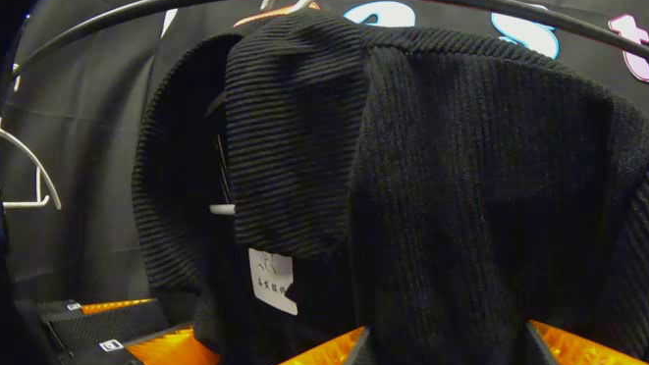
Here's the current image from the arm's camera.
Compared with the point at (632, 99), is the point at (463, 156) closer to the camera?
yes

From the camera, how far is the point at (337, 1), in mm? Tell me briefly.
812 mm, roughly.

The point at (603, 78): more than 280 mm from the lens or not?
yes

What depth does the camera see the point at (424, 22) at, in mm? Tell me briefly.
About 726 mm.

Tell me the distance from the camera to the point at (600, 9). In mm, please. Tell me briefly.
583 mm or so.

